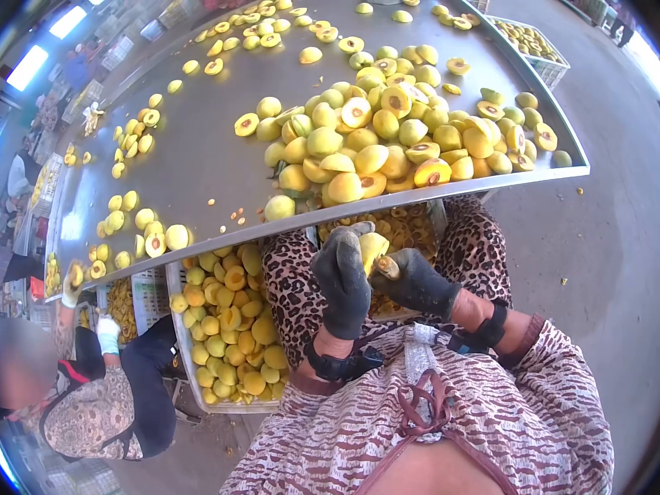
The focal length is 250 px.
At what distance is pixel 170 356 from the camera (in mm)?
630

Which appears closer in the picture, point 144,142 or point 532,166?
point 532,166

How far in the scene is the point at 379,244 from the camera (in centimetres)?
29.7

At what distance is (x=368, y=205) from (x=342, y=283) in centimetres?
19.1

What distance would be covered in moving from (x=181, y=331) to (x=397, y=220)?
70.2 centimetres

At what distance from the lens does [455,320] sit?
28.5cm

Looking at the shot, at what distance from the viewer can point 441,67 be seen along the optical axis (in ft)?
1.556

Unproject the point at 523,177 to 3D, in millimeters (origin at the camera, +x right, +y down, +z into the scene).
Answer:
(375, -139, 371)

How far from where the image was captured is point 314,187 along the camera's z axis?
513 mm

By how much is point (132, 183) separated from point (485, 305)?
988mm

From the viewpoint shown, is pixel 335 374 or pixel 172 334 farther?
pixel 172 334

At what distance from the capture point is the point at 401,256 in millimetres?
325

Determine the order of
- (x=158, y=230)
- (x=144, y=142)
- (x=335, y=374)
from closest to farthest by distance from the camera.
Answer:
(x=335, y=374), (x=158, y=230), (x=144, y=142)

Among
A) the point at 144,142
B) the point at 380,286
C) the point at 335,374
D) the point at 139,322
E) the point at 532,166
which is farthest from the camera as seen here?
the point at 139,322

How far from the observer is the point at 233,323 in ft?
1.932

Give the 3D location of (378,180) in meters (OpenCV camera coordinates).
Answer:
(0.087, -0.119, 0.437)

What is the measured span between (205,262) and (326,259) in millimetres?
506

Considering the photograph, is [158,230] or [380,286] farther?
[158,230]

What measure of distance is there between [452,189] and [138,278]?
1.000m

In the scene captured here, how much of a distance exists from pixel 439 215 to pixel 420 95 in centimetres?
28.3

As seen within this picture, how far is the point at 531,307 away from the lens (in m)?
0.700

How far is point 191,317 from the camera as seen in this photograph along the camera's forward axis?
2.126 ft

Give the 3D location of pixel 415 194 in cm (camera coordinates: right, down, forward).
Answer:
(14.6, -9.0, 40.8)
